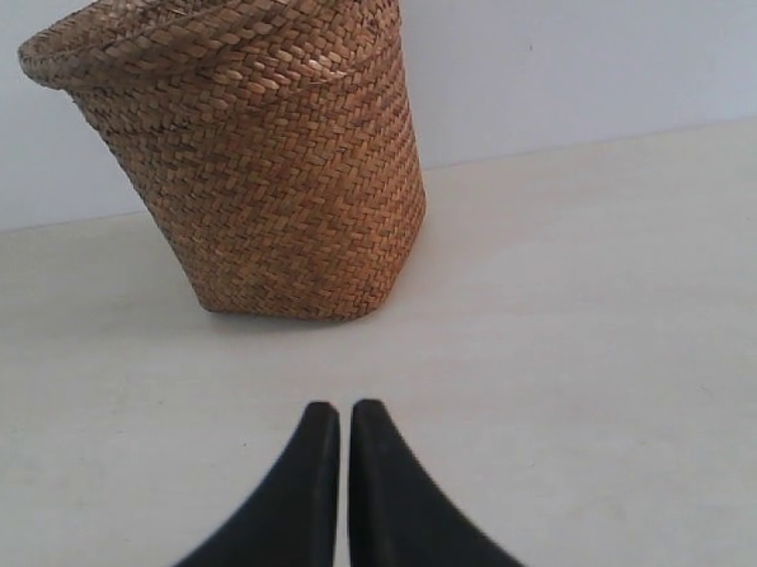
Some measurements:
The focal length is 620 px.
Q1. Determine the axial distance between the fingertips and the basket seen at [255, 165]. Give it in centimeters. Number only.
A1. 27.5

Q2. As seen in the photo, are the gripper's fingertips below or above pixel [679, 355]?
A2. below

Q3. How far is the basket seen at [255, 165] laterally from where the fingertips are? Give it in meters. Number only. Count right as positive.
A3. -0.052

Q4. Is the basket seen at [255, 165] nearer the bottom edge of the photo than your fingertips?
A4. no

